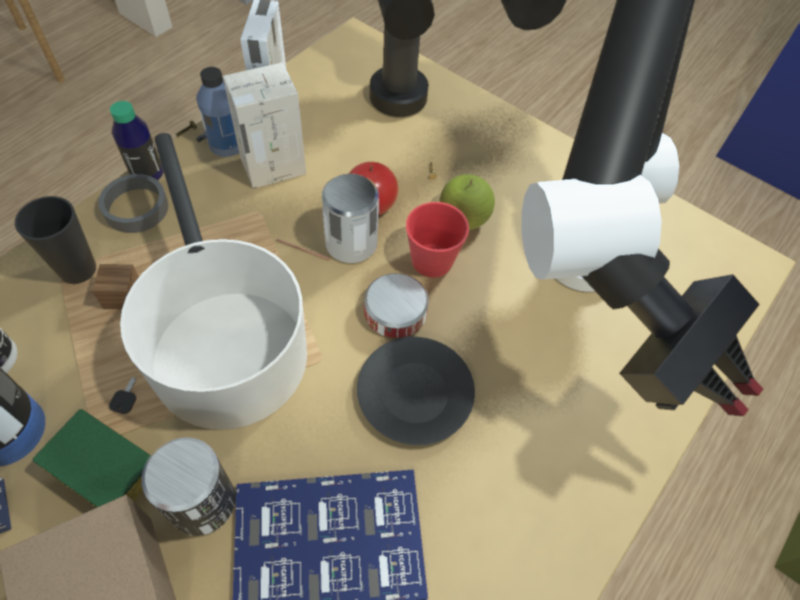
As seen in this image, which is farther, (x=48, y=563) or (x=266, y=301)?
(x=266, y=301)

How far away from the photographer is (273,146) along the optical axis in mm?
936

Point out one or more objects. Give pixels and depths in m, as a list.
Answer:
- book [329, 539]: 0.710 m
- cube [114, 284]: 0.833 m

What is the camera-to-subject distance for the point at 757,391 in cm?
59.3

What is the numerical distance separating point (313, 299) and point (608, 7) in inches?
101.24

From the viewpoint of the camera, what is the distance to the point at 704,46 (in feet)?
9.011

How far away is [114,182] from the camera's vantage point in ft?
3.117

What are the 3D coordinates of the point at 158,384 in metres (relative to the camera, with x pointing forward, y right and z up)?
(0.694, -0.257, -0.090)

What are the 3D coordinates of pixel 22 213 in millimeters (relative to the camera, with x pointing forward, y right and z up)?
(806, -465, 107)

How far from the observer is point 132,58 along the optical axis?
2535 mm

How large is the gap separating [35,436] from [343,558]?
0.383 meters

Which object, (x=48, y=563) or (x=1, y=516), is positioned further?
(x=1, y=516)

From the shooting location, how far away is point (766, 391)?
188.7cm

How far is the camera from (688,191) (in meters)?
2.295

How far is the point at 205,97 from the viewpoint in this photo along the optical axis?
0.936 metres

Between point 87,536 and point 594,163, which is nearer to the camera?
point 594,163

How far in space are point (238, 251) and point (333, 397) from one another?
215 millimetres

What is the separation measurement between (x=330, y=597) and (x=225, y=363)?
308mm
